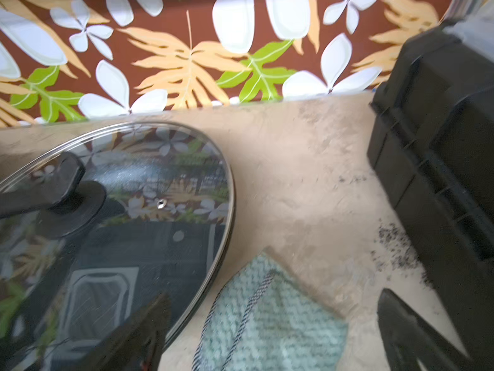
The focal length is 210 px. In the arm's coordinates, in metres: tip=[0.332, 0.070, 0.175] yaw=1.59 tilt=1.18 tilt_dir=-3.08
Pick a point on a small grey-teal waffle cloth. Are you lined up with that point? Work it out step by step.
Small grey-teal waffle cloth: pixel (281, 323)
Spot straight below the gripper: (286, 344)
Error right in the picture ≈ -0.004 m
Error up in the picture ≈ 0.017 m
Picture right, in the arm's axes = (cos(yaw), sin(yaw)) = (cos(1.59), sin(1.59)) = (-0.019, 1.000)
Picture up, in the arm's axes = (-sin(yaw), cos(yaw)) = (-1.000, -0.019)
Move = error right × picture right + error up × picture up = -0.004 × (-0.019, 1.000) + 0.017 × (-1.000, -0.019) = (-0.017, -0.004) m
New position = tip + move = (0.332, 0.070) + (-0.017, -0.004) = (0.315, 0.066) m
Distance to move = √((-0.017)² + (-0.004)²) = 0.017 m
Lined up (within 0.02 m)? 0.017 < 0.02, so yes
